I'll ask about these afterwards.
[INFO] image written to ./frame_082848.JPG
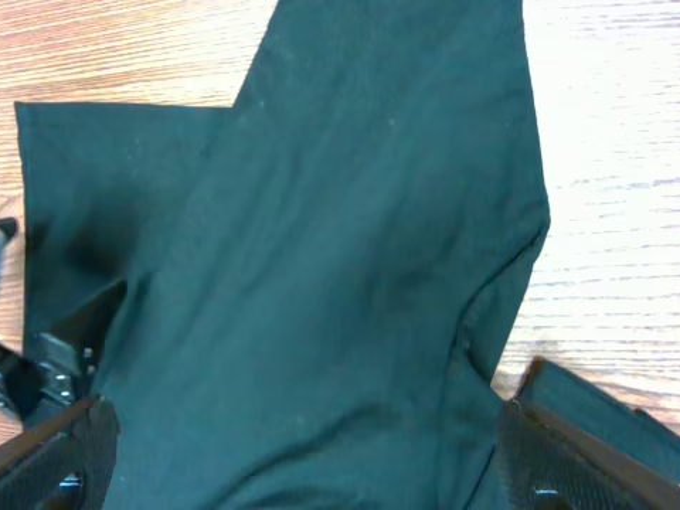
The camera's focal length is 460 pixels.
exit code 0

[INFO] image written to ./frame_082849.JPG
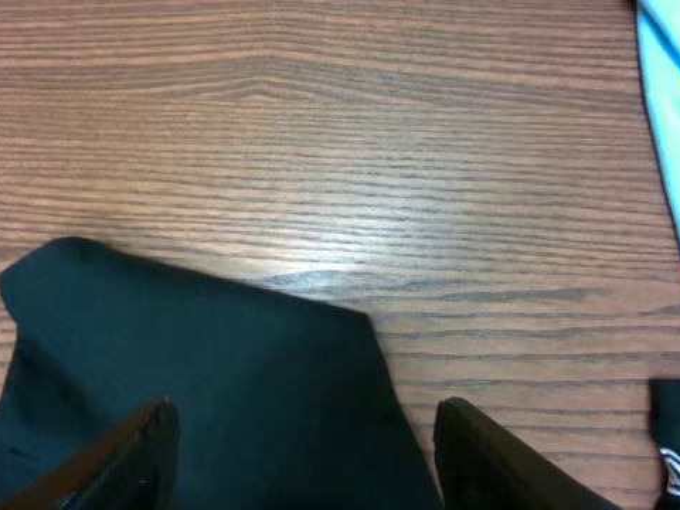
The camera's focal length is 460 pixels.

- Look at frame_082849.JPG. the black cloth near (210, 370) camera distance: 20.0 centimetres.
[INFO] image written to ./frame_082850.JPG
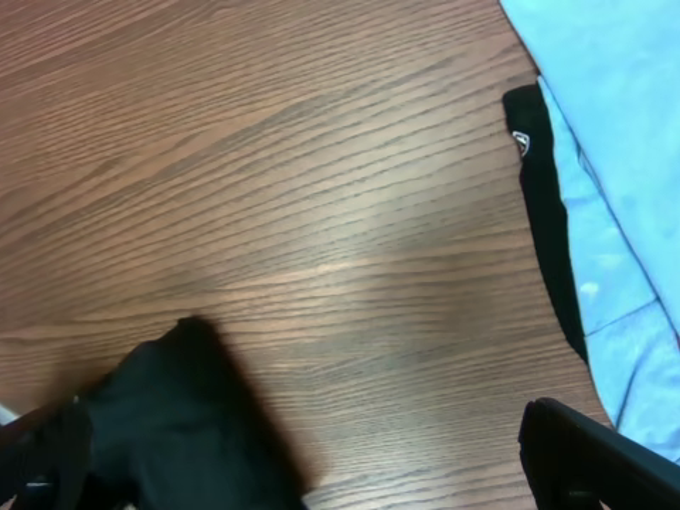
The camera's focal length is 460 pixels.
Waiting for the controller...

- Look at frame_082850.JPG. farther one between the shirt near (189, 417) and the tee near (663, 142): The shirt.
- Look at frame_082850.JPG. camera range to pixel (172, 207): 35.1 centimetres.
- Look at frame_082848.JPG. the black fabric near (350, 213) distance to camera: 31.2 centimetres.
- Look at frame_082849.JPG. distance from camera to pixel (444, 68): 21.4 centimetres.
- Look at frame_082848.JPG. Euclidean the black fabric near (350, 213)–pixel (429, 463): 17.9 centimetres.
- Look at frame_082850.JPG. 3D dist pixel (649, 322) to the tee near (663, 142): 11.0 centimetres.
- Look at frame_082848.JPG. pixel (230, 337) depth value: 33.7 centimetres.
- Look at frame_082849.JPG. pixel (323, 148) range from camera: 21.3 centimetres.
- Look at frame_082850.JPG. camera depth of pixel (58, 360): 38.2 centimetres.
